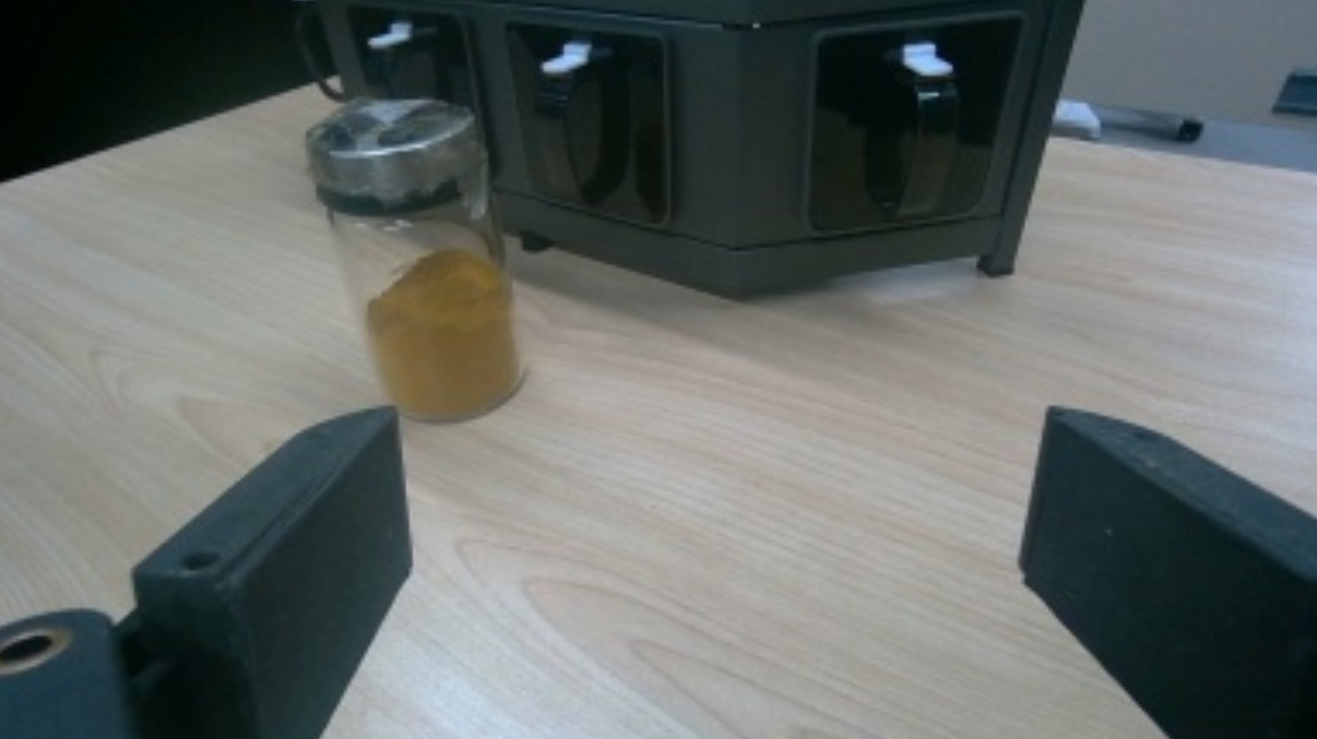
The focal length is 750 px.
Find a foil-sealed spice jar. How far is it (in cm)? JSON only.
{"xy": [400, 159], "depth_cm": 23.0}
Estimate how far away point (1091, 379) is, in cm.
29.5
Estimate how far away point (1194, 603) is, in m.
0.071
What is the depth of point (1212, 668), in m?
0.069
